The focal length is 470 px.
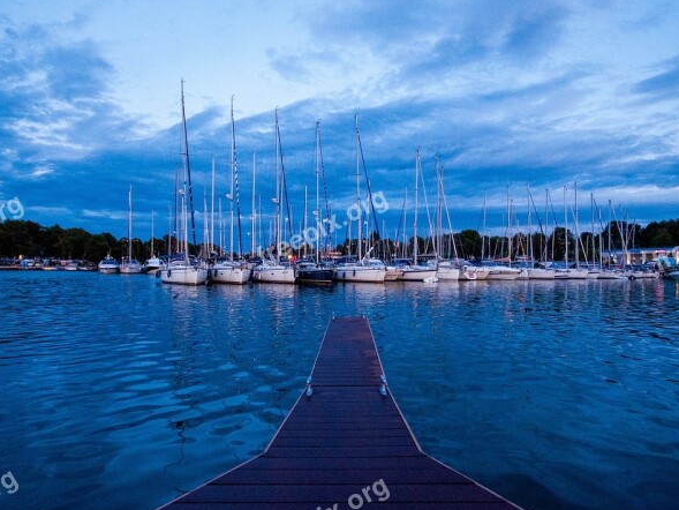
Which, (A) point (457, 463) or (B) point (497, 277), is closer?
(A) point (457, 463)

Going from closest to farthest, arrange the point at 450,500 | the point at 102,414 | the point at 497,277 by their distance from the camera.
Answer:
the point at 450,500
the point at 102,414
the point at 497,277

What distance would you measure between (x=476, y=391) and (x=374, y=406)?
382 centimetres

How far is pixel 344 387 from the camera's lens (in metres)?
10.5

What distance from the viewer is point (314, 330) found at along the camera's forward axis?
2136 cm

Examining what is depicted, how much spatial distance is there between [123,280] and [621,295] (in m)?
68.1

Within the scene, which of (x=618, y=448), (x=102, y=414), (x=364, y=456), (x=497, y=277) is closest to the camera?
(x=364, y=456)

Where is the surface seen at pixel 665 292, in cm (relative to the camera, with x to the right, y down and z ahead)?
(3436, 400, 4823)

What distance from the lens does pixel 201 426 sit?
913 centimetres

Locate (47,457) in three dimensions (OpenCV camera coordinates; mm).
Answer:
(-4810, 3354, 7782)

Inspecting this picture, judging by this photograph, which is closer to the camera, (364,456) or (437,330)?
(364,456)

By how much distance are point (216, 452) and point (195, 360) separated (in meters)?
7.70

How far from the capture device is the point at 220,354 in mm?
16019

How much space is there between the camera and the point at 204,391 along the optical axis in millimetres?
11591

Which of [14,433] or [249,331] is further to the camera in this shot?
[249,331]

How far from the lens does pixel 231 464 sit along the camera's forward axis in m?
7.33

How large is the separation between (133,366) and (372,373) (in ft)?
24.8

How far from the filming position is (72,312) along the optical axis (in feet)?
96.9

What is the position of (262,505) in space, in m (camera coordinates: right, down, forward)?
(-0.81, 2.66, 4.91)

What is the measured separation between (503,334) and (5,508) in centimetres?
1830

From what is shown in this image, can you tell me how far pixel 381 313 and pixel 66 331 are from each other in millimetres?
16547

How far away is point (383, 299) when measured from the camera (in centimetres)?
3830

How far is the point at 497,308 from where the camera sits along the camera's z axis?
102ft
